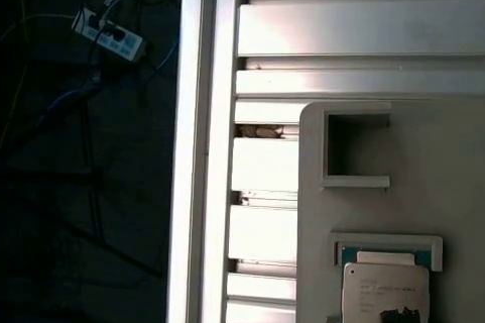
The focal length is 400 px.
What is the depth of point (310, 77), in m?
0.232
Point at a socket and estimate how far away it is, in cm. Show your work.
Location: (128, 45)
Edge pixels: (103, 47), (115, 25)
Size in pixels = sqrt((115 - 103)^2 + (47 - 25)^2) = 25 px
True size: about 8.0 cm
Distance = focal length * true size / size in pixels = 400 * 8.0 / 25 = 128.0 cm
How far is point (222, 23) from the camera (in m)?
0.234
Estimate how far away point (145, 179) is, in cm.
121.7
